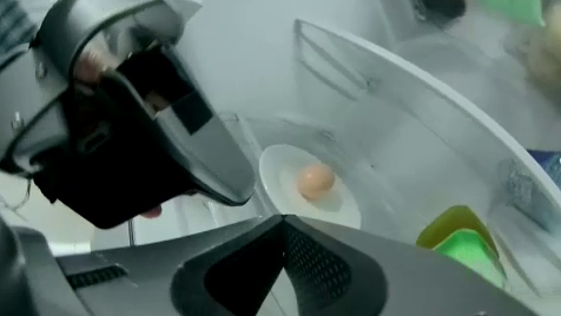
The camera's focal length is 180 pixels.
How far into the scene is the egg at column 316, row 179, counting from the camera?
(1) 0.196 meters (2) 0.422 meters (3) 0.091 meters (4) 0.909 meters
1
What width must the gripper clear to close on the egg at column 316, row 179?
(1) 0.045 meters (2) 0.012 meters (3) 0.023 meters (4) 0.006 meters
1
